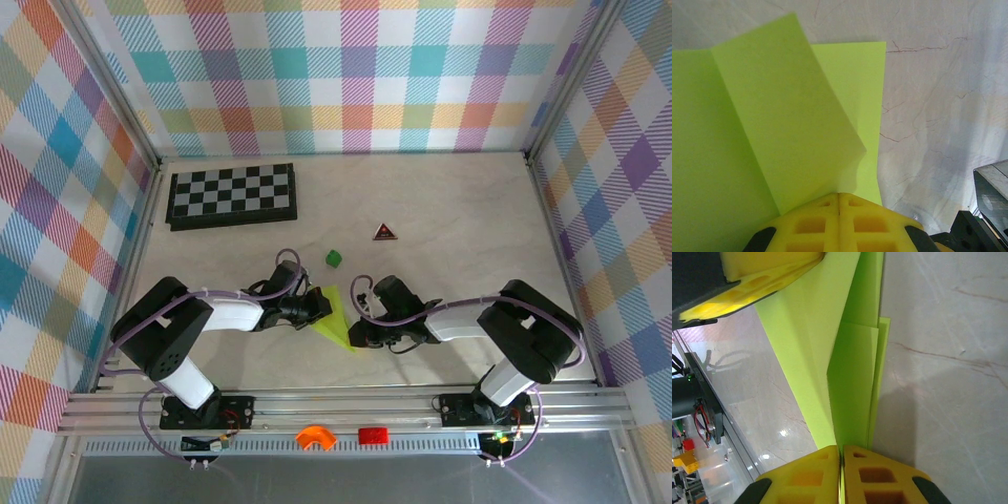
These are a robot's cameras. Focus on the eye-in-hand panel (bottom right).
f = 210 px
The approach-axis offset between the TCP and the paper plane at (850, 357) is 1 centimeter.
